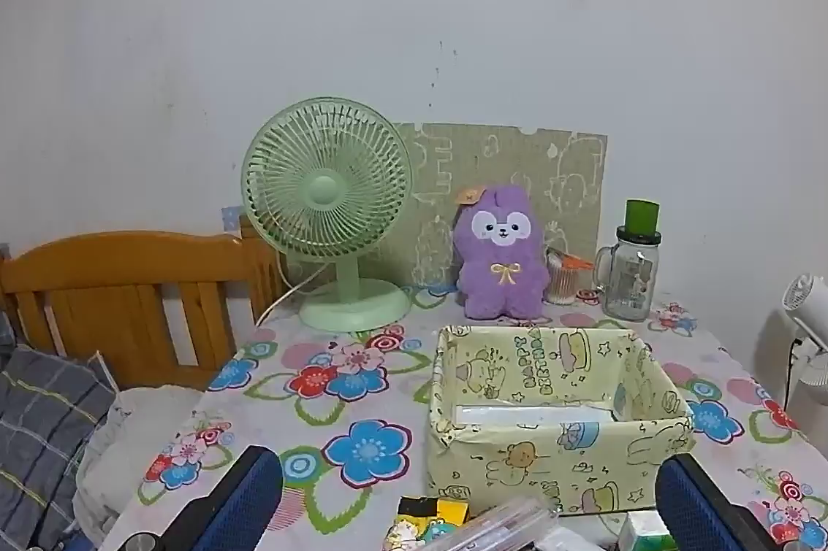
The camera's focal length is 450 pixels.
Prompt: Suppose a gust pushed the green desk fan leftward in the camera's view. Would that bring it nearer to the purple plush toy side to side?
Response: no

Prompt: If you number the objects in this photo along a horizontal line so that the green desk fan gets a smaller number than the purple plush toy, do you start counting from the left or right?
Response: left

